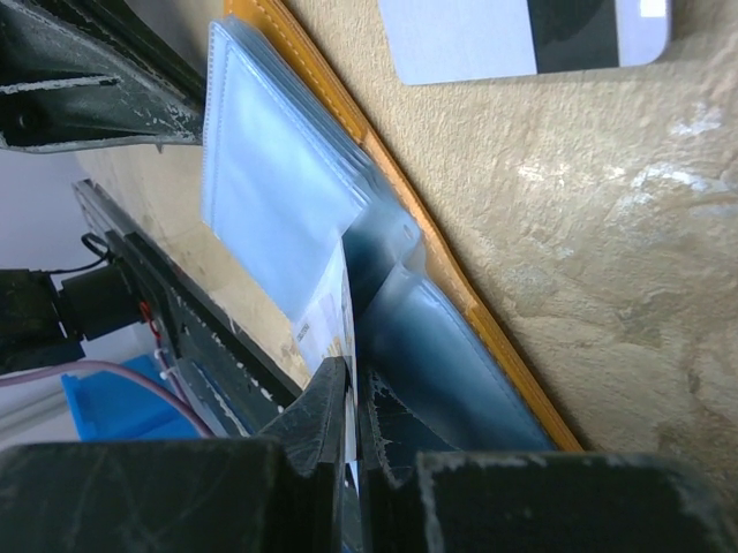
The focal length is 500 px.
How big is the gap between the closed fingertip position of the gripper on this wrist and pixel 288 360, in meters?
0.085

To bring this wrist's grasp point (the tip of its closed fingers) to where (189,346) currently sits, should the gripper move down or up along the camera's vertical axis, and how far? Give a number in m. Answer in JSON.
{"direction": "down", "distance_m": 0.028}

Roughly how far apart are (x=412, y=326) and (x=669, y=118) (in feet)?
0.218

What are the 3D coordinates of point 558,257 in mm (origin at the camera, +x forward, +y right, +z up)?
(85, 32, 3)

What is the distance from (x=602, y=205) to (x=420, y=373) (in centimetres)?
6.0

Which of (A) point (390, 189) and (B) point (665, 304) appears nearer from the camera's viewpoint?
(B) point (665, 304)

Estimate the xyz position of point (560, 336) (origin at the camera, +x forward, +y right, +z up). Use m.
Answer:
(0.091, 0.035, -0.011)

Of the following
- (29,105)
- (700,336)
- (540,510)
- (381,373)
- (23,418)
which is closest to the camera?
(540,510)

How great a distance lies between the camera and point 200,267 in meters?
0.298

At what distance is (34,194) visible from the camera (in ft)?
2.153

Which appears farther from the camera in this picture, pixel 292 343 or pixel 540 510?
pixel 292 343

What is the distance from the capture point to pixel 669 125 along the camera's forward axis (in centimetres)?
6.4

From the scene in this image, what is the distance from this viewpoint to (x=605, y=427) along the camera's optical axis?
91 mm

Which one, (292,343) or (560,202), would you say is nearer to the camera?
(560,202)

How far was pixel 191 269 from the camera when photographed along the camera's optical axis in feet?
1.041

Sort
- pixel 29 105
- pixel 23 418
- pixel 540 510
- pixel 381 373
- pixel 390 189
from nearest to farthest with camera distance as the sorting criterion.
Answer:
pixel 540 510
pixel 390 189
pixel 381 373
pixel 29 105
pixel 23 418

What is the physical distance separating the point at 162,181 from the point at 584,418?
0.271 meters

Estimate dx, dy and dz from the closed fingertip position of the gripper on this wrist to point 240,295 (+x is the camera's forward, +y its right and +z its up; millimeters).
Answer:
(103, -60, 19)

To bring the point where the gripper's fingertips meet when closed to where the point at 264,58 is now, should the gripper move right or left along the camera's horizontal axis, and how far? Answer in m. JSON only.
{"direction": "left", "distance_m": 0.020}

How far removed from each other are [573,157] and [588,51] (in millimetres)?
17

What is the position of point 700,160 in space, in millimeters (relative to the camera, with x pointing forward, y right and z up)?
(62, 41, 14)

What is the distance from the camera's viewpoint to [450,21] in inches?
3.18

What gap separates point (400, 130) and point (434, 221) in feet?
0.067

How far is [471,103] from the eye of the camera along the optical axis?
0.088m

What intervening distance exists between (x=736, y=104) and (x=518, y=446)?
2.82 inches

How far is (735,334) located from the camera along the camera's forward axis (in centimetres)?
6.7

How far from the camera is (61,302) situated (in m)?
0.437
